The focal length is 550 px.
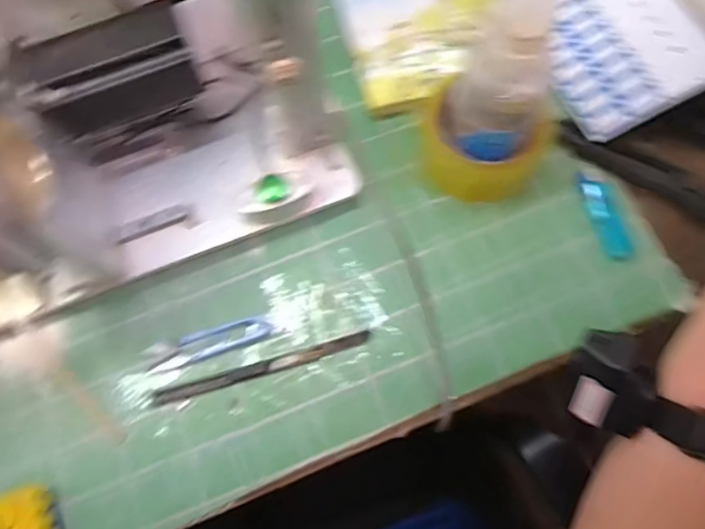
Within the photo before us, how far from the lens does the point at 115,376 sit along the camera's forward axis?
0.428 metres

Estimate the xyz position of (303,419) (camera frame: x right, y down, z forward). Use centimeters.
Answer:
(-3.7, 11.7, 41.3)

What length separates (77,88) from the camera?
37.6cm

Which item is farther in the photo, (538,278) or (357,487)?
(357,487)

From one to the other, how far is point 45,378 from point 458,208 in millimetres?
358

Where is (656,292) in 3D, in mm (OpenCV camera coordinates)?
(232, 21, 417)

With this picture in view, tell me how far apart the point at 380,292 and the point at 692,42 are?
319 millimetres

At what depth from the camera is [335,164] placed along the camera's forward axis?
1.499 feet

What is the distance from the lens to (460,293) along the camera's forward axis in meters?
0.431

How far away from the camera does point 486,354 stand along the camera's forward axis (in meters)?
0.417

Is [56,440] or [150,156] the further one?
[150,156]

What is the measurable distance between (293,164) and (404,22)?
6.91 inches

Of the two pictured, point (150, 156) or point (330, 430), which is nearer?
point (330, 430)

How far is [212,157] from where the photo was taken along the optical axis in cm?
46.6

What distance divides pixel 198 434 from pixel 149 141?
0.243 m

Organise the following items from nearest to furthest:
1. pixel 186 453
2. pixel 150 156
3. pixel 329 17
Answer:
pixel 186 453 → pixel 150 156 → pixel 329 17

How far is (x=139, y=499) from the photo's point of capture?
1.313 ft

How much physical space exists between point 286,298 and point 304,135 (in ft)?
0.435

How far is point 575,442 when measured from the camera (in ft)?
1.432

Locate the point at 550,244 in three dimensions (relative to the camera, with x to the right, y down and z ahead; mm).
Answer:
(161, -16, 445)

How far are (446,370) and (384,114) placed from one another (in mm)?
224

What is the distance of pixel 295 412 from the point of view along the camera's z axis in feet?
1.360

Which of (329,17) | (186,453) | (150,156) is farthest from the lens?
(329,17)
